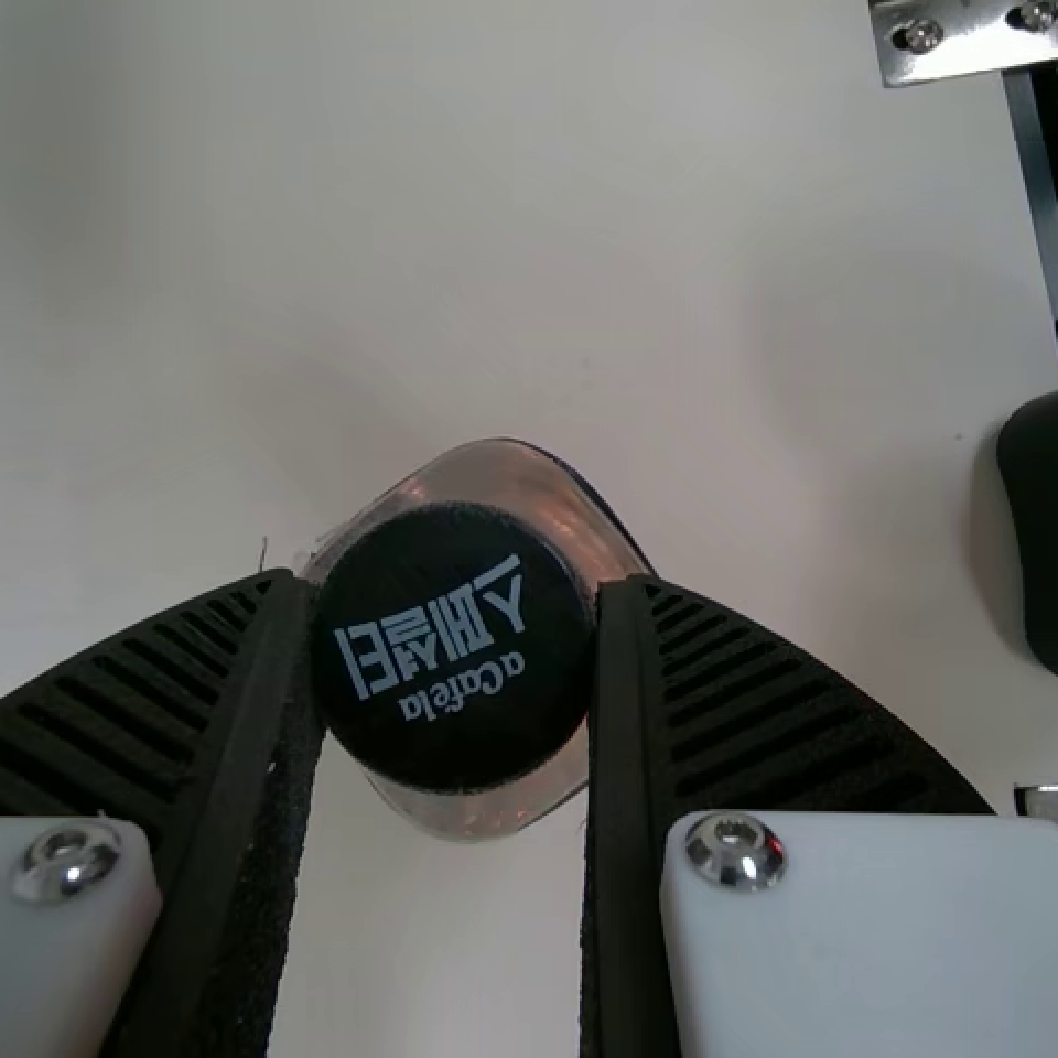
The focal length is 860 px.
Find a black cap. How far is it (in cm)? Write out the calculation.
Position in the image: (452, 627)
Opposite edges: (443, 792), (460, 506)
Size in the image = sqrt((460 - 443)^2 + (792 - 506)^2) = 287 px
Physical size: about 3.9 cm
Depth = focal length * physical size / size in the image = 860 * 3.9 / 287 = 11.7 cm
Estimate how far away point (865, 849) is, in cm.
6.7
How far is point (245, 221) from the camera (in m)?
0.323
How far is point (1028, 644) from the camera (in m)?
0.271
